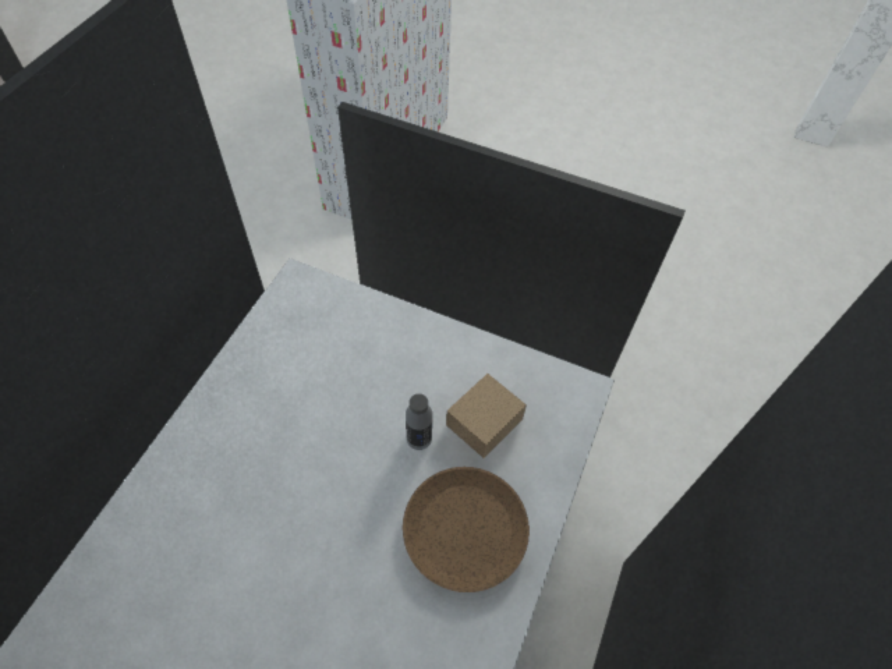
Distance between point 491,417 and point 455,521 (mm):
177
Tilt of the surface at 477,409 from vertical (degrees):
90
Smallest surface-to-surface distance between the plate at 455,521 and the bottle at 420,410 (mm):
56
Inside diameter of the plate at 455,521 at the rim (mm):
188
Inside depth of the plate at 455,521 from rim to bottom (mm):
18
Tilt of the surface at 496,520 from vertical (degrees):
90
